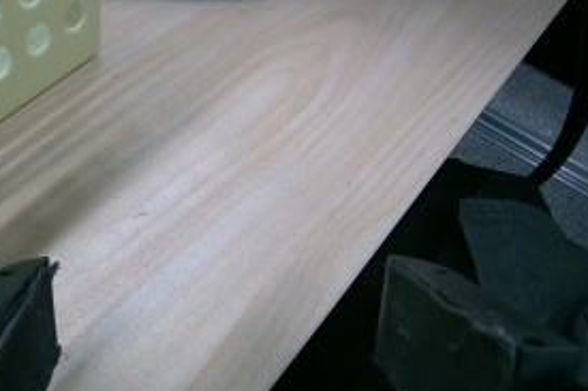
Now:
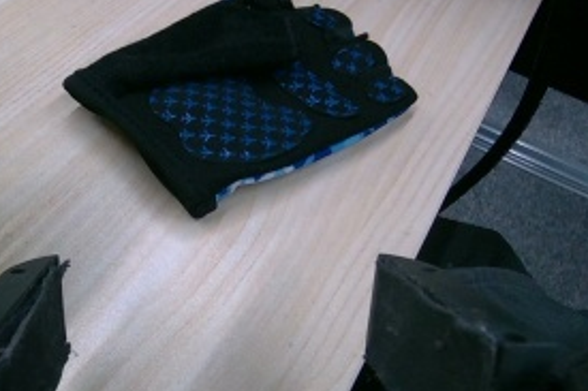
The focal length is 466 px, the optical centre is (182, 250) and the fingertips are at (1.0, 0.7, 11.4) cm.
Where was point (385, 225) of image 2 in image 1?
[441, 107]
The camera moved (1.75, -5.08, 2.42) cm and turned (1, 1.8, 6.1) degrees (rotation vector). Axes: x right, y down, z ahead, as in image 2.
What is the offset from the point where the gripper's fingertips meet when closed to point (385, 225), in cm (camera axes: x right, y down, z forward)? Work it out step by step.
Match in image 1: (441, 107)
Lens distortion: small
With the camera's turn undone = (441, 107) rotated by (-1, -1.8, -6.1) degrees = (405, 93)
Shift in y = 93 - 225 = -132 px
Pixels from centre = 93 - 250 = -157 px
Depth = (focal length * move down - pixels from centre * move ahead) / shift = (466 * (-5.08) - (-157) * 2.42) / (-132) = (-2367.28 - (-379.94)) / (-132) = -1987.34 / (-132) = 15.1 cm
Right of the camera = (x - centre x) * depth / focal length = (385 - 182) * 15.1 / 466 = 6.6 cm
Down from the camera = (y - centre y) * depth / focal length = (225 - 250) * 15.1 / 466 = -0.8 cm
Offset = (right, down, depth) - fingertips = (6.6, -0.8, 15.1) - (1.0, 0.7, 11.4) = (5.6, -1.5, 3.7) cm
Between the fingers? no
